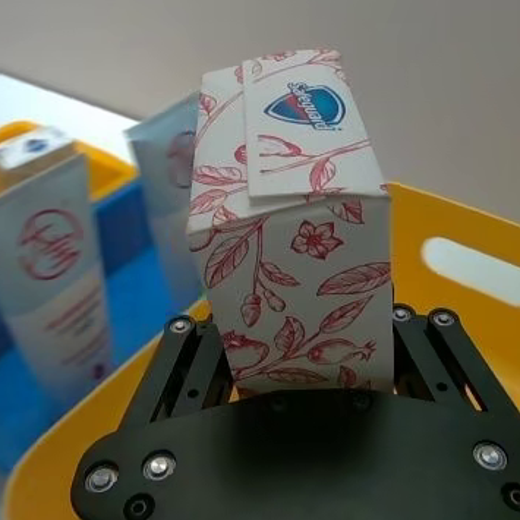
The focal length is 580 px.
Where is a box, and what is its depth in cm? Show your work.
Position in the image: (290, 202)
Endpoints: (189, 225), (388, 219)
Size in the image = √((388 - 189)² + (225 - 219)²) = 199 px
Physical size ≈ 3.6 cm
Distance = focal length · physical size / size in the image = 580 · 3.6 / 199 = 10.5 cm
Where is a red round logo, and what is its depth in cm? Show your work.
Position in the image: (53, 235)
Endpoints: (50, 210), (50, 279)
Size in the image = 279 - 210 = 69 px
Physical size ≈ 3.7 cm
Distance = focal length · physical size / size in the image = 580 · 3.7 / 69 = 31.1 cm
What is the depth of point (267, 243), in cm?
10.7
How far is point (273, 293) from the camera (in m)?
0.11
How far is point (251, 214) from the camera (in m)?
0.10
